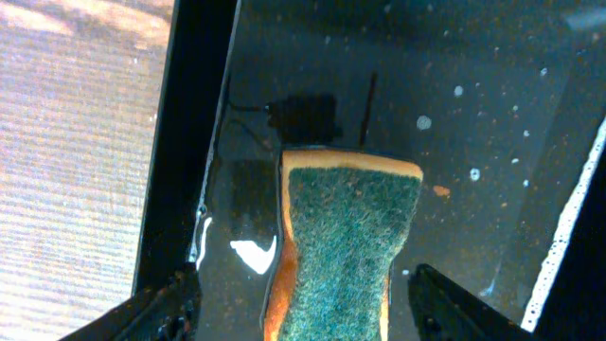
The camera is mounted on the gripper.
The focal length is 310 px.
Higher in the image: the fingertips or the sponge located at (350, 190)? the sponge located at (350, 190)
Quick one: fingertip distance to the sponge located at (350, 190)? 3.6 centimeters
